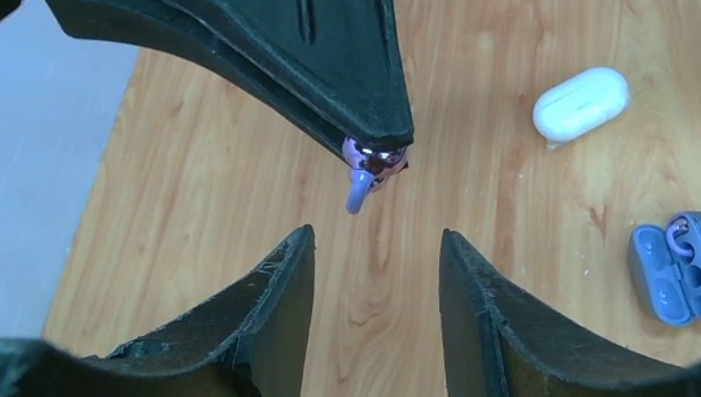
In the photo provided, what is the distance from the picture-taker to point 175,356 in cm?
7.2

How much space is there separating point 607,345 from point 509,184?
0.337 meters

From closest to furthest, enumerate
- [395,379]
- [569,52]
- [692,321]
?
[692,321] < [395,379] < [569,52]

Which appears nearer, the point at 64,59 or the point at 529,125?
the point at 529,125

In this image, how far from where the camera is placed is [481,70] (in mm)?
448

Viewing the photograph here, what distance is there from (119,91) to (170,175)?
0.486 ft

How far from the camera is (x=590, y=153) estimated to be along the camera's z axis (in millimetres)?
386

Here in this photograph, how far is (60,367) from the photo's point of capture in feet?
0.119

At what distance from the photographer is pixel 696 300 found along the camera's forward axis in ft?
1.019

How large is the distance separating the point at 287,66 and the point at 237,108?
0.425 m

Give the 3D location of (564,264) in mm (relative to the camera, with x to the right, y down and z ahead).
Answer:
(143, 44, 369)

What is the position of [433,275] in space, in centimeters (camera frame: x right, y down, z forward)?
(6.1, 5.6, 40.7)

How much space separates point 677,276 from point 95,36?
0.320 meters

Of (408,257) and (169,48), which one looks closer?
(169,48)

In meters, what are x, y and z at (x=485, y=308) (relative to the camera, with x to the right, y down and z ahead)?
(0.023, 0.018, 0.093)

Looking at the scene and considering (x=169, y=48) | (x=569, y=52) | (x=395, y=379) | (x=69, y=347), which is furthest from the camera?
(x=69, y=347)

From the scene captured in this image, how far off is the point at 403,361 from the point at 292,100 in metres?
0.283

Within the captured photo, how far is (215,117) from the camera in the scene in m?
0.562

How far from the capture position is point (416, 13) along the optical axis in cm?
49.7

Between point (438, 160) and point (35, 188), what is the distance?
0.392 metres

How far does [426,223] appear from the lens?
42.3 centimetres

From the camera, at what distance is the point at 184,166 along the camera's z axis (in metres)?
0.556

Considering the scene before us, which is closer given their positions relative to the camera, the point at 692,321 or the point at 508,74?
the point at 692,321
